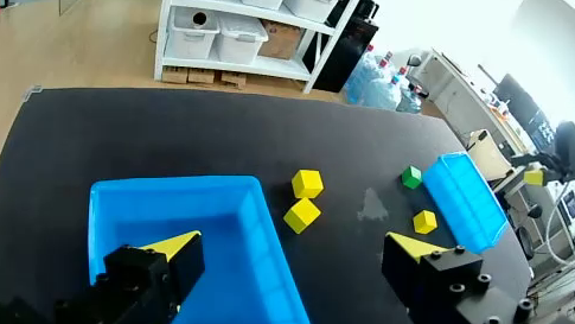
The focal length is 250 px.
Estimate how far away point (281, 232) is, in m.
0.301
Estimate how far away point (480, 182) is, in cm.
48.8
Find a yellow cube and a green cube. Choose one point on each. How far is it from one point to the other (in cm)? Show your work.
Yellow cube: pixel (302, 211), depth ≈ 30.0 cm
Green cube: pixel (411, 176), depth ≈ 44.5 cm
Difference across the image ≈ 22.1 cm
Depth difference = 44.5 - 30.0 = 14.5 cm
Distance = √(difference across the image² + depth difference²) = √(22.1² + 14.5²) = 26.4 cm
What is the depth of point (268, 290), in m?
0.223
